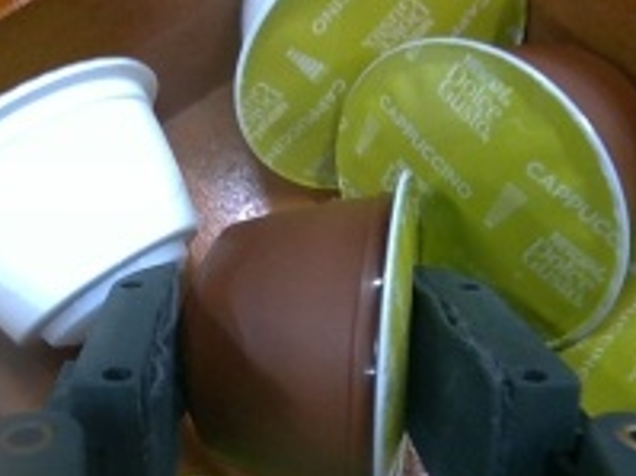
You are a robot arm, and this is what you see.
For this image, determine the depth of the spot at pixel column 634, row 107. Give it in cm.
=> 11.2 centimeters from the camera.
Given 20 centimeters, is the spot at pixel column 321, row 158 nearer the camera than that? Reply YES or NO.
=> YES
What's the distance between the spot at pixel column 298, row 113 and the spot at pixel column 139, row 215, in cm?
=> Roughly 3.7 centimeters in a straight line.
